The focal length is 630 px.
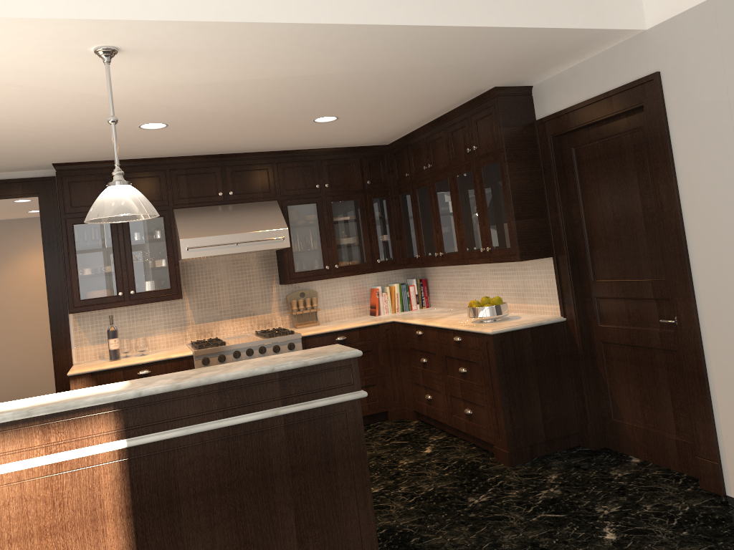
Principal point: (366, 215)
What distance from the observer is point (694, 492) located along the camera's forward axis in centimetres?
348

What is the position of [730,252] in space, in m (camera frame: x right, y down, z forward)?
(1.86, 0.19, 3.24)

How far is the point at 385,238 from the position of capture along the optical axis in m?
6.25

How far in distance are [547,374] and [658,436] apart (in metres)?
0.78

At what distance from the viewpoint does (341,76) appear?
149 inches

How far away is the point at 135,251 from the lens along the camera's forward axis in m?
5.42

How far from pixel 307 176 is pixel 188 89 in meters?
2.46

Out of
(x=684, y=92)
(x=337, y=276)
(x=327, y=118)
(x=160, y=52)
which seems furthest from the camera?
(x=337, y=276)

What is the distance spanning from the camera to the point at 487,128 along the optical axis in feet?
15.4

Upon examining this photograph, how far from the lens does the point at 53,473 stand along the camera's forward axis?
2.40m

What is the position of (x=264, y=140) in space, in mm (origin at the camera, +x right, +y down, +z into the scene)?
(-865, -638, 5362)

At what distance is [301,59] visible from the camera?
11.1ft

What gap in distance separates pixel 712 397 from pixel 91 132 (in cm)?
419

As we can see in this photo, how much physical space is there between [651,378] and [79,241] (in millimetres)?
4443

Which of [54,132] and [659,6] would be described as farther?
[54,132]

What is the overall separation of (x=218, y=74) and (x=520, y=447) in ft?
10.1

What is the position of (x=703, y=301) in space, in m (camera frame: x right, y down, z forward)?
(1.82, 0.47, 3.42)

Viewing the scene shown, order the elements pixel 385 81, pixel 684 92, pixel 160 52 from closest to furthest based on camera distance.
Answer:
1. pixel 160 52
2. pixel 684 92
3. pixel 385 81

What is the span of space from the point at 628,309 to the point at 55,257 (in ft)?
15.1

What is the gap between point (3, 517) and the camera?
2338mm

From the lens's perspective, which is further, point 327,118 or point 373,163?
point 373,163

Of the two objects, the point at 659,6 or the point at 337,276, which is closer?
the point at 659,6

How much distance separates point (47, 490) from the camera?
2396mm
